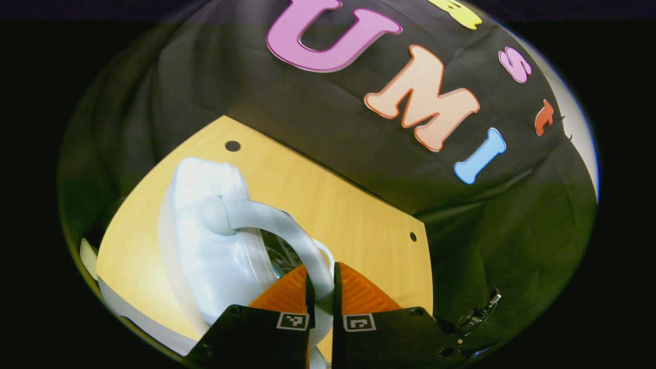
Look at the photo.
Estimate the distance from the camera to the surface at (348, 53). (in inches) 13.3
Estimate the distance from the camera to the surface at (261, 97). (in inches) 19.8
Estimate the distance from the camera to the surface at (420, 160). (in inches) 22.1
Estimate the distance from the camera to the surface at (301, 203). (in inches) 21.8
